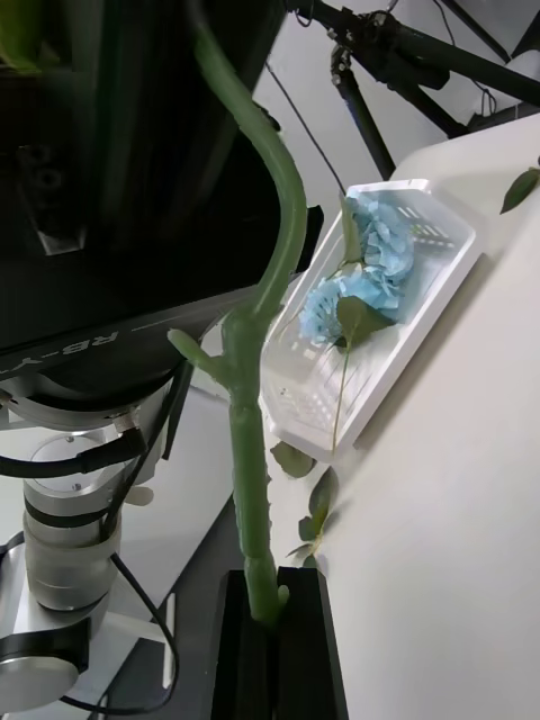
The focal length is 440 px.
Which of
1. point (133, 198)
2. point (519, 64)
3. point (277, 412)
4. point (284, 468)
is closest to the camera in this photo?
point (133, 198)

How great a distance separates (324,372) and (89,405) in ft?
2.060

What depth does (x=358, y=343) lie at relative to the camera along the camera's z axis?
0.699 m

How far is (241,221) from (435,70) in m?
0.998

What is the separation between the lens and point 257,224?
12.0 cm

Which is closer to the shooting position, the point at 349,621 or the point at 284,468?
the point at 349,621

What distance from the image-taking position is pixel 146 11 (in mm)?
62

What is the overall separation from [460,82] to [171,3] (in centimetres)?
266.2

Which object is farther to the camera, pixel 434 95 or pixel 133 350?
pixel 434 95

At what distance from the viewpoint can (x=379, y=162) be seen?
105.7 cm

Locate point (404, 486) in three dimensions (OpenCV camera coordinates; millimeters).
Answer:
(156, 139, 491)

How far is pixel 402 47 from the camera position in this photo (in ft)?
2.860

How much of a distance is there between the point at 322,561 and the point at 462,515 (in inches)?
8.51

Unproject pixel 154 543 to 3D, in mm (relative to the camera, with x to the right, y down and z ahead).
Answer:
(-674, 1122, 2707)

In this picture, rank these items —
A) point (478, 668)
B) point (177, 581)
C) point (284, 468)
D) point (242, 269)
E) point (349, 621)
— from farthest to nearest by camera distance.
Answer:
point (177, 581)
point (284, 468)
point (349, 621)
point (478, 668)
point (242, 269)

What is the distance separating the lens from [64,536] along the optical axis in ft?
0.991

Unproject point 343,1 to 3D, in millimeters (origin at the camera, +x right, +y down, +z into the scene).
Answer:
(335, -1523, 1848)

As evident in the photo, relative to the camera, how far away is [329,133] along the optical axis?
2.070 meters

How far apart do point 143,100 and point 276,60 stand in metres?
2.246

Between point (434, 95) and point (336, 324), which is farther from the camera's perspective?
point (434, 95)

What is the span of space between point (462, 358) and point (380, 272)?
0.180 m

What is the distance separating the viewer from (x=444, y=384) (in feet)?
1.663

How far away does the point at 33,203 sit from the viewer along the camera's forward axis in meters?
0.089
